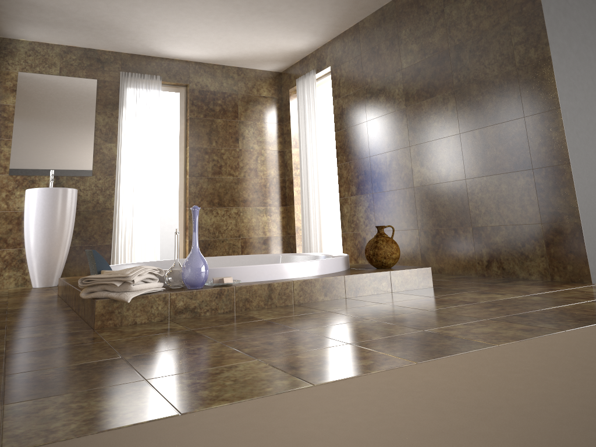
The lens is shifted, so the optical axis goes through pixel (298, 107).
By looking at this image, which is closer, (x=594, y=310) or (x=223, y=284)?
(x=594, y=310)

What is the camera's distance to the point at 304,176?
19.5 ft

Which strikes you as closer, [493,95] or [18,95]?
[493,95]

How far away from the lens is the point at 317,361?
4.82 ft

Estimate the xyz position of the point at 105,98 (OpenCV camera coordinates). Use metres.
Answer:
(-2.14, -0.10, 5.60)

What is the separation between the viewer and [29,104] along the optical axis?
5.21m

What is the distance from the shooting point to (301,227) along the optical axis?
6.17 meters

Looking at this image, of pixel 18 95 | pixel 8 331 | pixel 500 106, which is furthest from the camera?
pixel 18 95

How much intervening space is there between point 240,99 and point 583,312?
4.84 m

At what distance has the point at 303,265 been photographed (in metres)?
2.92

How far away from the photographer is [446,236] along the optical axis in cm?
399

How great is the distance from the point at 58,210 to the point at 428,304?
367 cm

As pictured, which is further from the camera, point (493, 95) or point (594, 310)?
point (493, 95)

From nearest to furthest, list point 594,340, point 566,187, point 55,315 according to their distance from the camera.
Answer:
point 594,340 → point 55,315 → point 566,187

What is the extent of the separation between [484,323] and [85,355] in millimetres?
1442

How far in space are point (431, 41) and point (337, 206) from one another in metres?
2.69

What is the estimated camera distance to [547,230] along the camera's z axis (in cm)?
324

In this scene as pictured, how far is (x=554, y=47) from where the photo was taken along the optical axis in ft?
11.0

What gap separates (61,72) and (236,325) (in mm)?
4218

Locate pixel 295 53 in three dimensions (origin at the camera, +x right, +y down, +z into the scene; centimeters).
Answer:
(-2, -66, 613)

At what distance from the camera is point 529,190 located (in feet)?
11.1

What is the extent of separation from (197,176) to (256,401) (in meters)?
4.88

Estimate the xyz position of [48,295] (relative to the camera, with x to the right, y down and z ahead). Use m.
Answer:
(-1.90, 1.43, 3.82)
